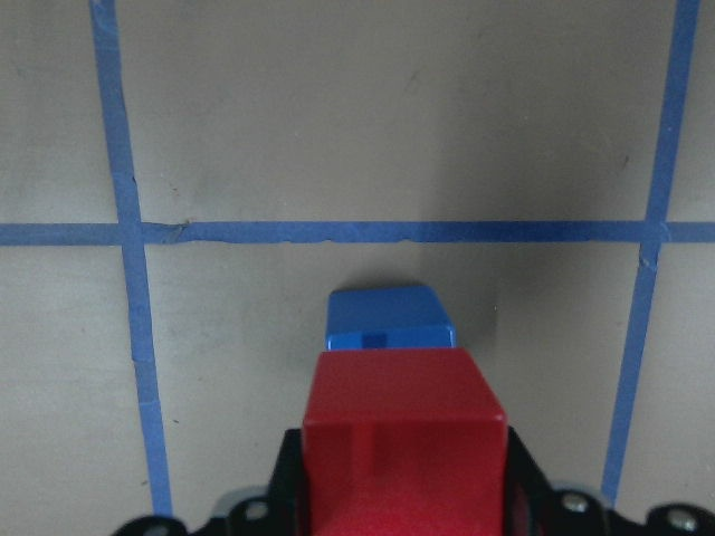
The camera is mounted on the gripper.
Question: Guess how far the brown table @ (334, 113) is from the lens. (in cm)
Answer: 21.7

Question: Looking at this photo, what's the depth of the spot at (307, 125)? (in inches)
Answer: 8.6

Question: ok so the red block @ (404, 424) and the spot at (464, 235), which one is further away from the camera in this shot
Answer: spot at (464, 235)

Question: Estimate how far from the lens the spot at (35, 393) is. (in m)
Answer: 0.247

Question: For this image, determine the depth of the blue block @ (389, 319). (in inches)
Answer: 8.0

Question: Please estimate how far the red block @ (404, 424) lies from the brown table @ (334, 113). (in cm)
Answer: 13.8

